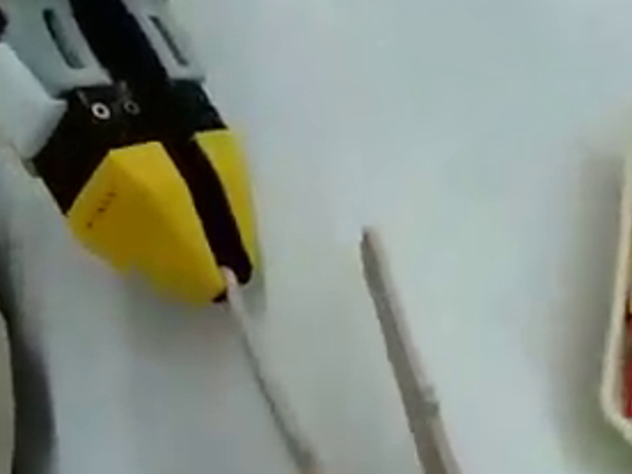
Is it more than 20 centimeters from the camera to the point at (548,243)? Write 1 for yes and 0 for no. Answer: 0
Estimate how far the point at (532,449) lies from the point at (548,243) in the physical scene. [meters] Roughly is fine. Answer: ~0.07 meters.
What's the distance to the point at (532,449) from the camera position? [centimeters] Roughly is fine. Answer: ~12 centimeters.
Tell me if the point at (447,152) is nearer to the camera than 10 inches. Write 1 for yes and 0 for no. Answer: 1
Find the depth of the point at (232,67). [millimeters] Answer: ~243 millimeters.
